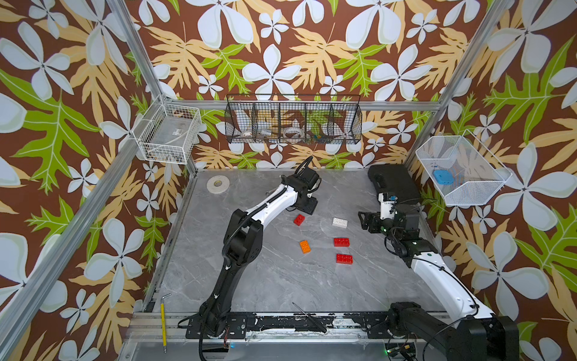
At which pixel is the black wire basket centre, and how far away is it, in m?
(280, 118), 0.983 m
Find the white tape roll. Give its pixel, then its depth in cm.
(217, 184), 115.7 cm
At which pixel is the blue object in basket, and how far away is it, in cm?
(444, 177), 83.6 cm
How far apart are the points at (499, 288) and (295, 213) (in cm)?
75.5
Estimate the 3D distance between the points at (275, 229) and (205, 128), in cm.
58.6
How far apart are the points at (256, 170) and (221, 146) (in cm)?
23.0
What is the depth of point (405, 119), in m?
1.023
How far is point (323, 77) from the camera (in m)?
0.871
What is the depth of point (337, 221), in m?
1.001
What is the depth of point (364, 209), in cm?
107.0
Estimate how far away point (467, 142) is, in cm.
81.1
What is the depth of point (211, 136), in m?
1.095
